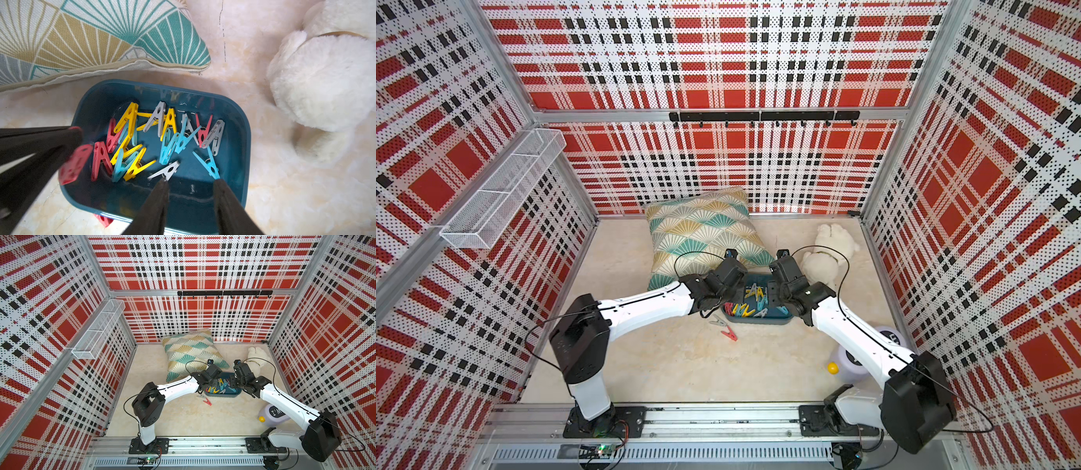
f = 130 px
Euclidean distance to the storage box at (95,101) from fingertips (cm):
20.3
